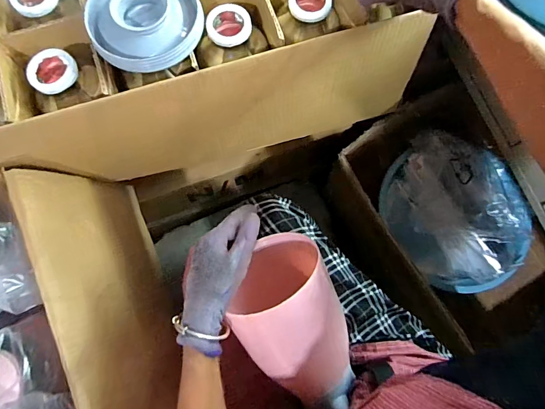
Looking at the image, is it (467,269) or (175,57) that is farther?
(467,269)

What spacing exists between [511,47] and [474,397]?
0.996 feet

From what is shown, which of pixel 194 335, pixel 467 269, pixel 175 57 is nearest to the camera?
pixel 194 335

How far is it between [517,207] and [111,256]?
83.0 cm

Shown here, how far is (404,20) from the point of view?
47.8cm

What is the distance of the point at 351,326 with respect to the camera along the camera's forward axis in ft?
1.75

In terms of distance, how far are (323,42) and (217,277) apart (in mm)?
335

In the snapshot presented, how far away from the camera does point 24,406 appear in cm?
39.2

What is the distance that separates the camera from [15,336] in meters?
0.46

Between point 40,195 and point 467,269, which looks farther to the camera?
point 467,269

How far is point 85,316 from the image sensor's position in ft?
1.56

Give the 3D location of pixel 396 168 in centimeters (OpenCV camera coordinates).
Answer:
(30.0, -8.9, 88.6)

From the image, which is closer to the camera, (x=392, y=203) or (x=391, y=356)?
(x=391, y=356)

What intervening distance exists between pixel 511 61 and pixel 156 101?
0.41 metres

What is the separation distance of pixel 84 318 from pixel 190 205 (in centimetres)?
51.3

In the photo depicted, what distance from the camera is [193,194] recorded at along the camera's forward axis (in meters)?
0.96

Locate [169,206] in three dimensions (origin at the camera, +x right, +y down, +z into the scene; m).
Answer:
(-0.260, 0.002, 0.942)

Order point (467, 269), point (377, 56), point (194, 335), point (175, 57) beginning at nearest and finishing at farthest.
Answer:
point (194, 335) → point (175, 57) → point (377, 56) → point (467, 269)

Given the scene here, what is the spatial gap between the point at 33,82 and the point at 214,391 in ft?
1.35

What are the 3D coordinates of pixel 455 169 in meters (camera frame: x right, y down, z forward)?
(0.405, -0.080, 0.811)

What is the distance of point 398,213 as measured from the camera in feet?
2.92

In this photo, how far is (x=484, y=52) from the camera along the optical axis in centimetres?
36.5

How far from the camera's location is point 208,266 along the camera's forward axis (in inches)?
16.11
